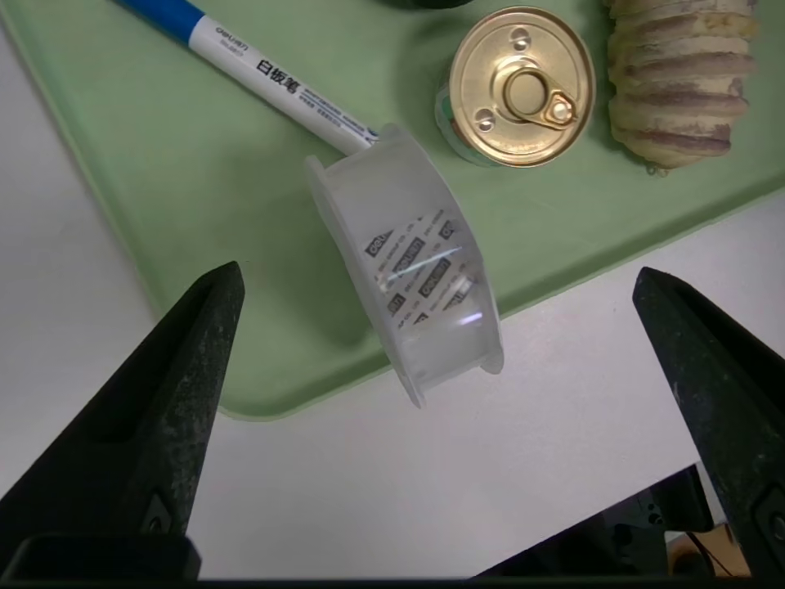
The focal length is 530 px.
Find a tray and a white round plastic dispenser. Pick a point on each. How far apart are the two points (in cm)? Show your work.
Tray: at (188, 152), depth ≈ 23.7 cm
White round plastic dispenser: at (388, 209), depth ≈ 16.5 cm
Difference in the image plane ≈ 9.9 cm
Depth difference = 23.7 - 16.5 = 7.2 cm
Distance = sqrt(difference in the image plane^2 + depth difference^2) = sqrt(9.9^2 + 7.2^2) = 12.2 cm
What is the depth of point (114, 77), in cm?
22.7
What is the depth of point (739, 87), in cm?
24.0
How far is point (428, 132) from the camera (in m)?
0.256
